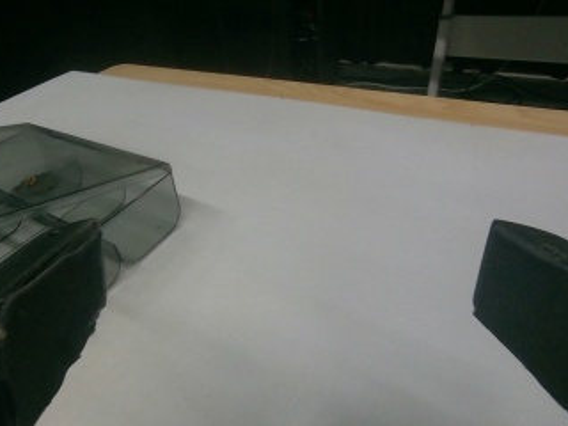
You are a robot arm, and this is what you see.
The front-to-back separation from the point at <153, 352> back to the point at <490, 48> is 1.335 meters.
The distance from the camera to the point at <339, 398> comes out to 0.184 meters.
Straight-line distance, the point at <496, 142> to the point at <542, 290>: 0.310 meters.
The point at <542, 290> lies at roughly 0.076 meters from the camera.
